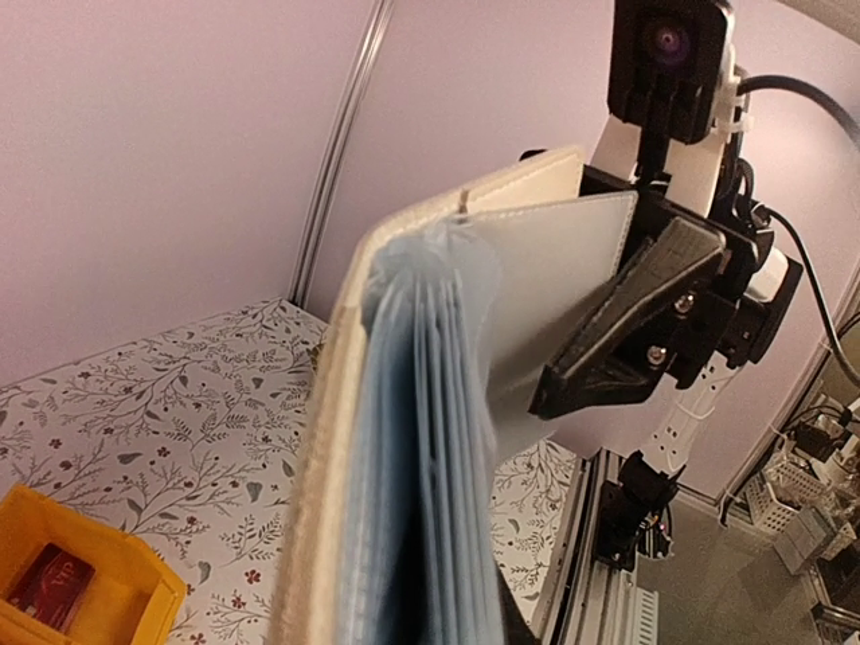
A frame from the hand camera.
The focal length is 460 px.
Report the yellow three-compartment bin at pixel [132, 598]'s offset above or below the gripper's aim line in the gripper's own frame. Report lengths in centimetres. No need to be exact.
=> Move the gripper 28 cm down.
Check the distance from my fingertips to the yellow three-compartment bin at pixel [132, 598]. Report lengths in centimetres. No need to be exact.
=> 40 cm in a straight line.
